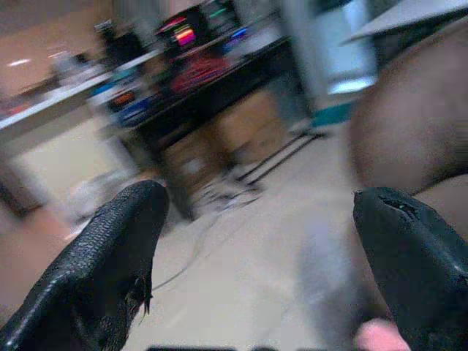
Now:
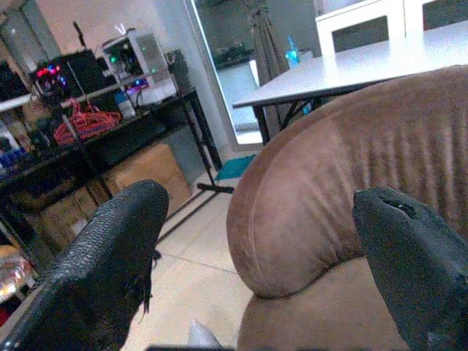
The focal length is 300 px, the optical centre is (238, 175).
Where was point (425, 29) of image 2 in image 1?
out of view
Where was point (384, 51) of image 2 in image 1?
out of view
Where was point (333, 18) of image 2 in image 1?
out of view
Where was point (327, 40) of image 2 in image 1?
out of view
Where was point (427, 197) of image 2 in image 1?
out of view
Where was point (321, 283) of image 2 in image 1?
[429, 191]
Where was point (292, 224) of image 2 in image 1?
[406, 137]
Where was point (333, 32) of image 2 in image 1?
out of view
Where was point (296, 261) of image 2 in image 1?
[407, 169]
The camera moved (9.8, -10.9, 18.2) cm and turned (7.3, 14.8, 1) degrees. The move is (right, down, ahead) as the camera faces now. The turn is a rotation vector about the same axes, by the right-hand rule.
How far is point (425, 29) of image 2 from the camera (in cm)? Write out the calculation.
In image 1: out of view, so can't triangulate
Estimated depth ≈ 115.4 cm
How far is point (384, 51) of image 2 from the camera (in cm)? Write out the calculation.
In image 1: out of view, so can't triangulate
Estimated depth ≈ 106.1 cm
